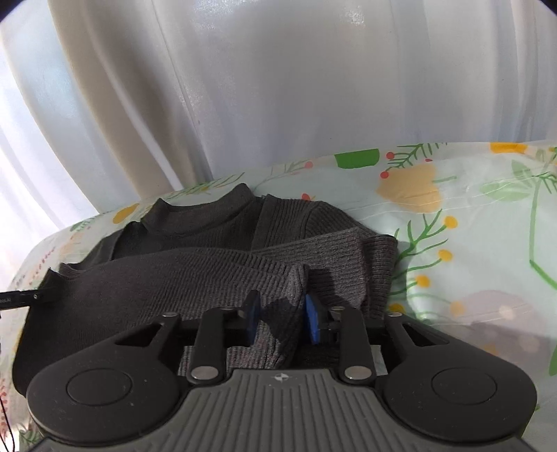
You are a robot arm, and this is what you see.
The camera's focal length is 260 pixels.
- Would you say the spot at pixel (x=493, y=134) lies more than 50 cm from where the camera is?
[1] No [2] Yes
- [1] No
- Would you say the spot at pixel (x=455, y=344) lies more than 2.7 cm from where the camera is?
[1] No [2] Yes
- [2] Yes
- Would you say the spot at pixel (x=201, y=131) lies more than 60 cm from where the camera is?
[1] No [2] Yes
- [1] No
